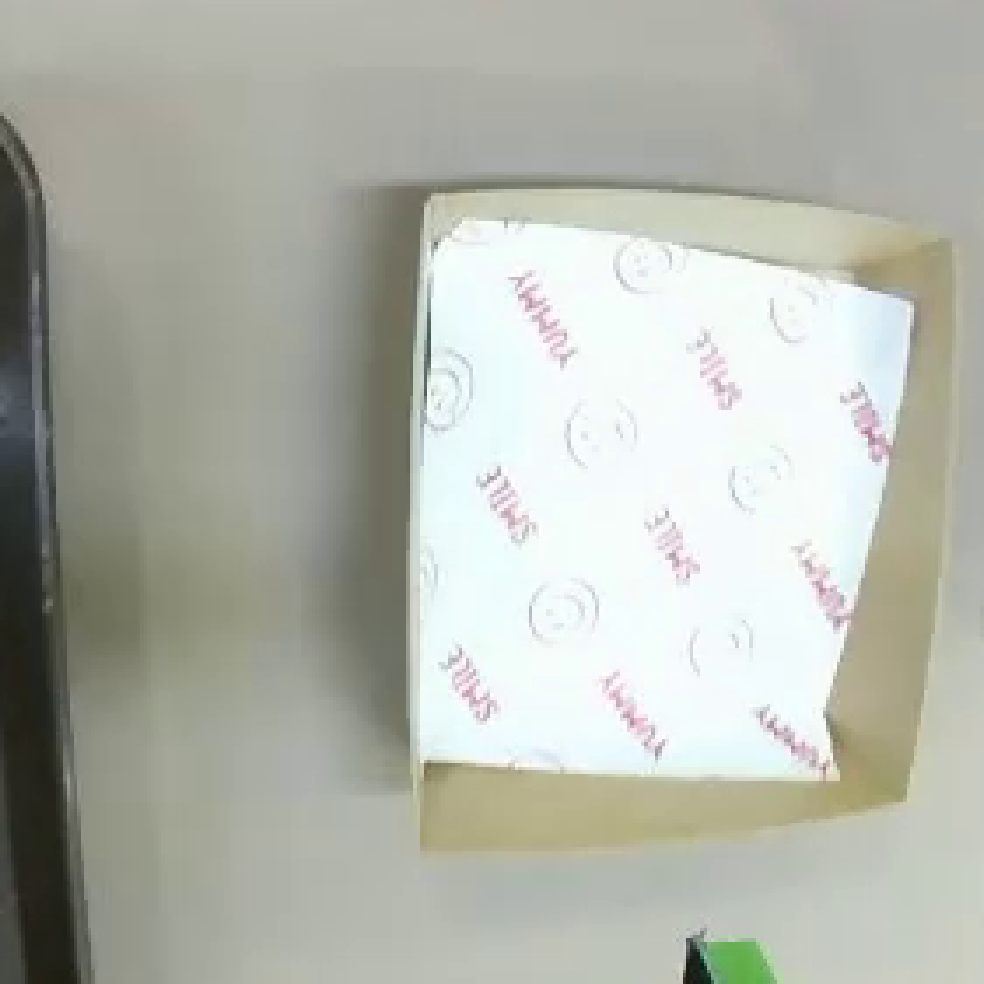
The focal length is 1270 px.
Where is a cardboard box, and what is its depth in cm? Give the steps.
Location: (477, 807)
Edge pixels: (676, 838), (686, 194)
Apparent size = √((686 - 676)² + (838 - 194)²) = 644 px
Actual size ≈ 15.6 cm
Depth = focal length × actual size / apparent size = 1270 × 15.6 / 644 = 30.8 cm
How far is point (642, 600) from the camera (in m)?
0.306
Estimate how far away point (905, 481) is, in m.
0.300
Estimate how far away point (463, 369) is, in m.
0.282
